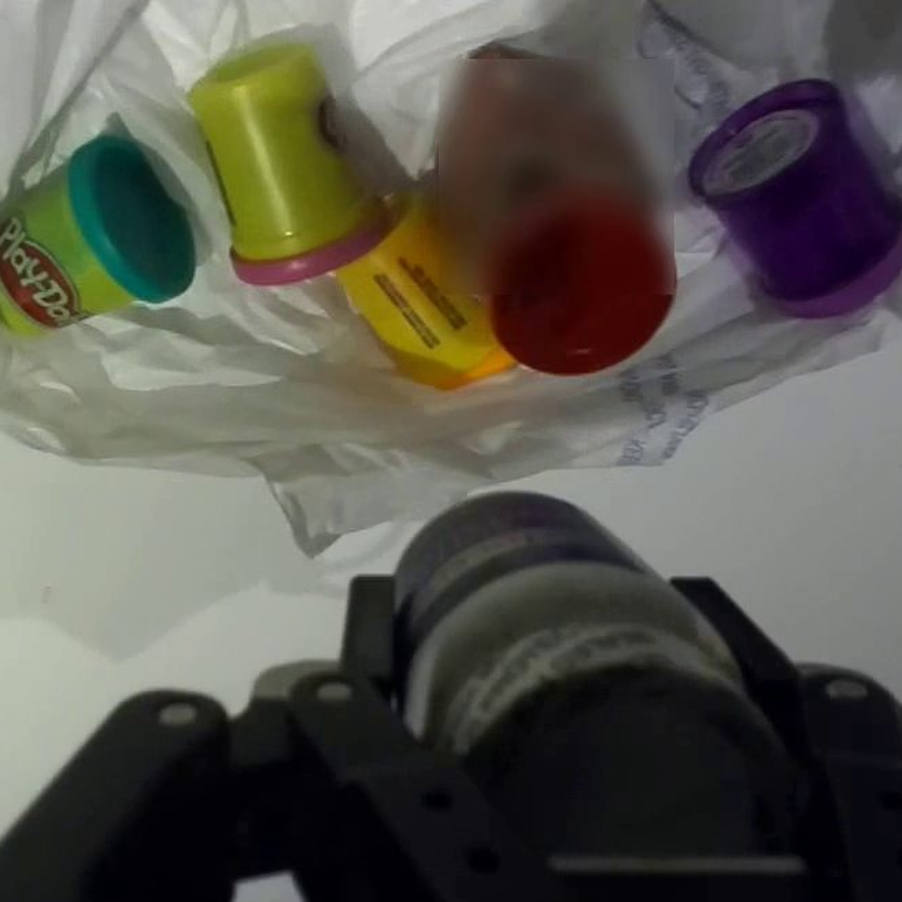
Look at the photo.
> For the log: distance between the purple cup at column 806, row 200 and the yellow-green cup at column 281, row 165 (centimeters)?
Somewhere around 15 centimeters.
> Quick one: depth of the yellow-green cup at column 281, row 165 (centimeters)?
It's roughly 27 centimeters from the lens.
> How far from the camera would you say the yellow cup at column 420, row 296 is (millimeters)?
The yellow cup at column 420, row 296 sits about 306 millimeters away.
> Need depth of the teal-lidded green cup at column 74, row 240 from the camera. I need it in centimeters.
The camera is 29 centimeters from the teal-lidded green cup at column 74, row 240.
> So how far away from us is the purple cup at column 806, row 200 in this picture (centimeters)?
Maybe 30 centimeters.
